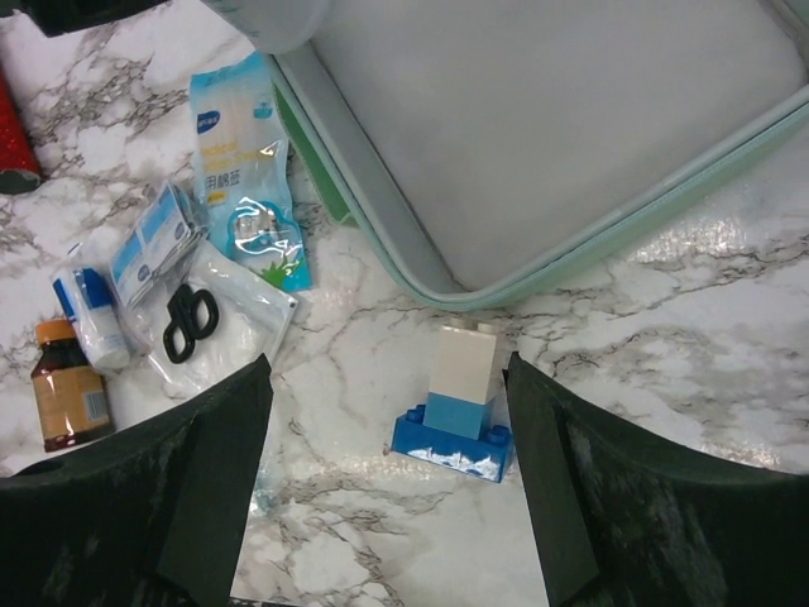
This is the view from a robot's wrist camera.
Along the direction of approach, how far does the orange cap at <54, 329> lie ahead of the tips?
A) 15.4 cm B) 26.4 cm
A
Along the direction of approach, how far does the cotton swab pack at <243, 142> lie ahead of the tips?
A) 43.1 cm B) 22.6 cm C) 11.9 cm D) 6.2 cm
B
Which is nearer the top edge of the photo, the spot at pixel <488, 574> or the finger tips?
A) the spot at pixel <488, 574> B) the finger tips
B
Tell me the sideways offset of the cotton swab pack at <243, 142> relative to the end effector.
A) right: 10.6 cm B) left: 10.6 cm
B
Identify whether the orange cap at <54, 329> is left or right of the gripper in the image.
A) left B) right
A
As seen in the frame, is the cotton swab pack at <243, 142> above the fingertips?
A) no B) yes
B
